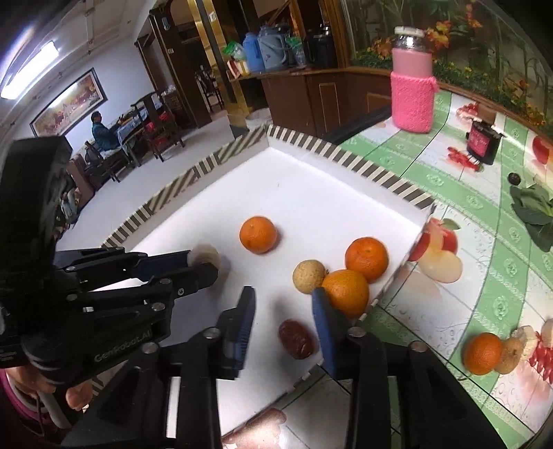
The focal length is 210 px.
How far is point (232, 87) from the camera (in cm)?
157.5
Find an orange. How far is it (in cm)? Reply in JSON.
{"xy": [365, 255], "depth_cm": 13.4}
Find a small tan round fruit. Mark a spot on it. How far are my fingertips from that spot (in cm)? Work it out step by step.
Where the fingertips would meet: pixel (283, 296), depth ~ 12.9 cm
Small tan round fruit: pixel (308, 276), depth ~ 13.8 cm
Ahead = object depth - fingertip depth = 13.8 - 12.9 = 0.9 cm
Right of the fingertips ~ 1.6 cm
Down from the fingertips ~ -1.1 cm
Total distance = sqrt(ahead**2 + right**2 + down**2) = sqrt(0.9**2 + 1.6**2 + (-1.1)**2) = 2.1 cm
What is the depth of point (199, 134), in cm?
275.2
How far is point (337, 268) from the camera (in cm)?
15.8
